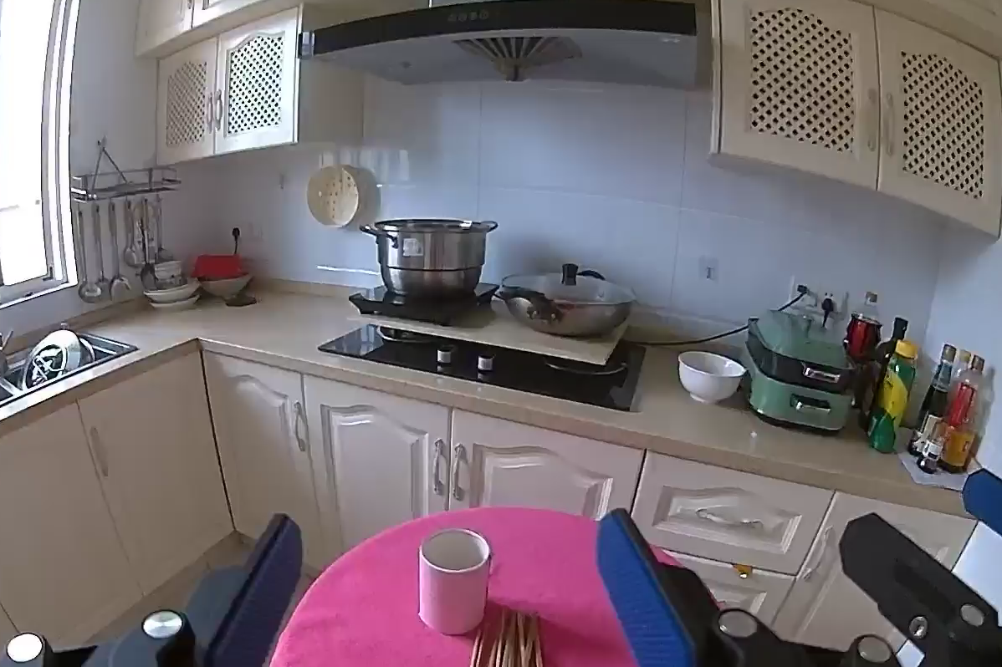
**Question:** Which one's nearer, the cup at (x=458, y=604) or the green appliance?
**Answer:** cup

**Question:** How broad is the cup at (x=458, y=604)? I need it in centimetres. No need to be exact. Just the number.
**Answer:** 8

